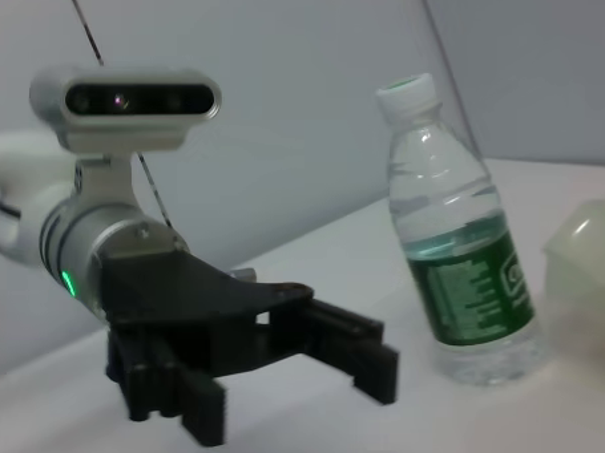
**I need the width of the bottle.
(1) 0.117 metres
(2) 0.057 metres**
(2)

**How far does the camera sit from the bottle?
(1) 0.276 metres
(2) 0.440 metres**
(2)

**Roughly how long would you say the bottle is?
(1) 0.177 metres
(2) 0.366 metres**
(1)

